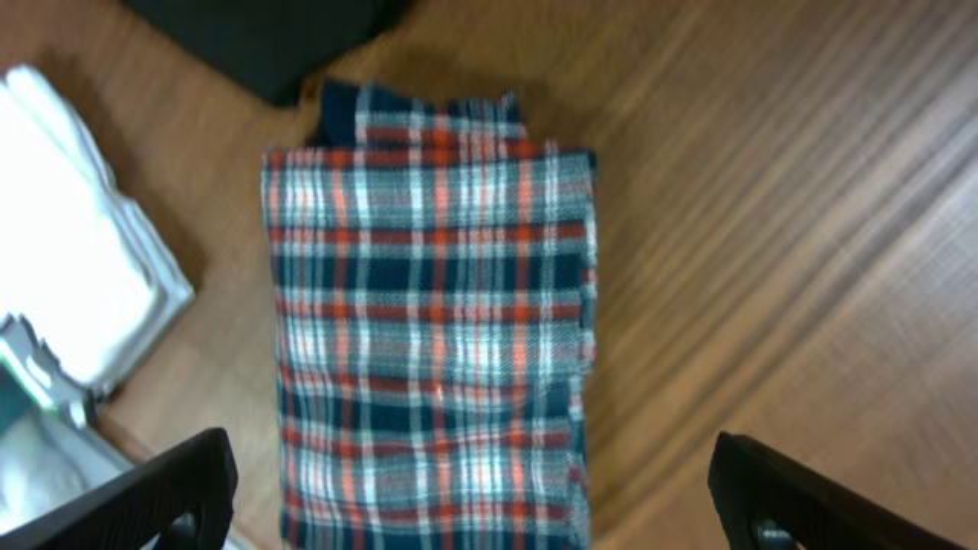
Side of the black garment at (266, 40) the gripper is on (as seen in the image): right
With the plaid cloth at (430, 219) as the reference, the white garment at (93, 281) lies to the left in the picture.
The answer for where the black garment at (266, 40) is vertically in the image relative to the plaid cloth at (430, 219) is up.
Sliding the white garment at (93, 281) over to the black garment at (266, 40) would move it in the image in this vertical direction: up.
